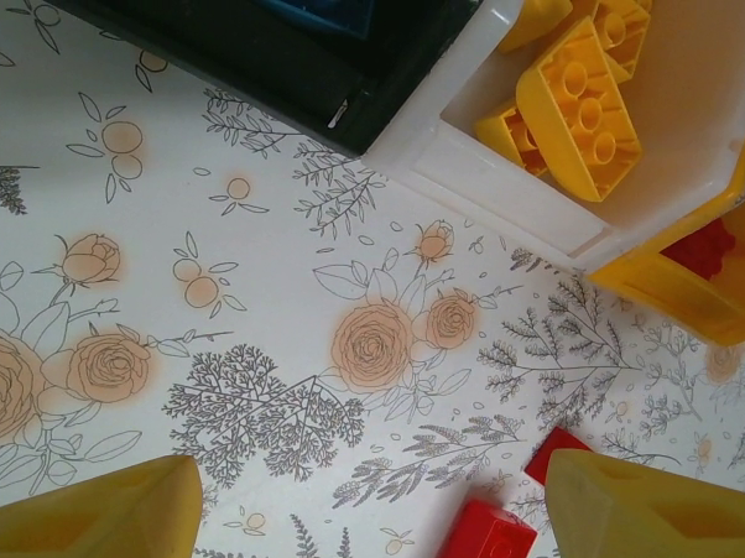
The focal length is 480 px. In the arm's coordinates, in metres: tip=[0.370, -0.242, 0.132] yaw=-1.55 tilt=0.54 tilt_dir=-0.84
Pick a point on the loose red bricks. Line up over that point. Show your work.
Loose red bricks: at (484, 557)
Spot straight below the gripper: (256, 355)
Offset right in the image ≈ 0.103 m
Offset up in the image ≈ -0.108 m
Image right, in the arm's axes = (cos(yaw), sin(yaw)) = (cos(-1.55), sin(-1.55)) = (0.021, -1.000)
Image up, in the arm's axes = (-sin(yaw), cos(yaw)) = (1.000, 0.021)
Move = offset right × image right + offset up × image up = 0.103 × (0.021, -1.000) + (-0.108) × (1.000, 0.021) = (-0.106, -0.105) m
New position = tip + move = (0.370, -0.242) + (-0.106, -0.105) = (0.264, -0.347) m
Distance to move = √((-0.106)² + (-0.105)²) = 0.149 m
Already lined up (within 0.02 m)? 0.149 ≥ 0.02, so no
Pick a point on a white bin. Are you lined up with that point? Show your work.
White bin: at (484, 162)
Spot straight below the gripper: (256, 355)
Offset right in the image ≈ 0.077 m
Offset up in the image ≈ 0.073 m
Image right, in the arm's axes = (cos(yaw), sin(yaw)) = (cos(-1.55), sin(-1.55)) = (0.021, -1.000)
Image up, in the arm's axes = (-sin(yaw), cos(yaw)) = (1.000, 0.021)
Move = offset right × image right + offset up × image up = 0.077 × (0.021, -1.000) + 0.073 × (1.000, 0.021) = (0.075, -0.075) m
New position = tip + move = (0.370, -0.242) + (0.075, -0.075) = (0.445, -0.317) m
Distance to move = √(0.075² + (-0.075)²) = 0.106 m
Lined up (within 0.02 m)? 0.106 ≥ 0.02, so no
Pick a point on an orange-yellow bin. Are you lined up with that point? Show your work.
Orange-yellow bin: at (682, 291)
Spot straight below the gripper: (256, 355)
Offset right in the image ≈ 0.200 m
Offset up in the image ≈ 0.019 m
Image right, in the arm's axes = (cos(yaw), sin(yaw)) = (cos(-1.55), sin(-1.55)) = (0.021, -1.000)
Image up, in the arm's axes = (-sin(yaw), cos(yaw)) = (1.000, 0.021)
Move = offset right × image right + offset up × image up = 0.200 × (0.021, -1.000) + 0.019 × (1.000, 0.021) = (0.023, -0.200) m
New position = tip + move = (0.370, -0.242) + (0.023, -0.200) = (0.393, -0.442) m
Distance to move = √(0.023² + (-0.200)²) = 0.201 m
Lined up (within 0.02 m)? 0.201 ≥ 0.02, so no
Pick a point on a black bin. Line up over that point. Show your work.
Black bin: at (274, 56)
Spot straight below the gripper: (256, 355)
Offset right in the image ≈ 0.000 m
Offset up in the image ≈ 0.102 m
Image right, in the arm's axes = (cos(yaw), sin(yaw)) = (cos(-1.55), sin(-1.55)) = (0.021, -1.000)
Image up, in the arm's axes = (-sin(yaw), cos(yaw)) = (1.000, 0.021)
Move = offset right × image right + offset up × image up = 0.000 × (0.021, -1.000) + 0.102 × (1.000, 0.021) = (0.102, 0.002) m
New position = tip + move = (0.370, -0.242) + (0.102, 0.002) = (0.472, -0.240) m
Distance to move = √(0.102² + 0.002²) = 0.102 m
Already lined up (within 0.02 m)? 0.102 ≥ 0.02, so no
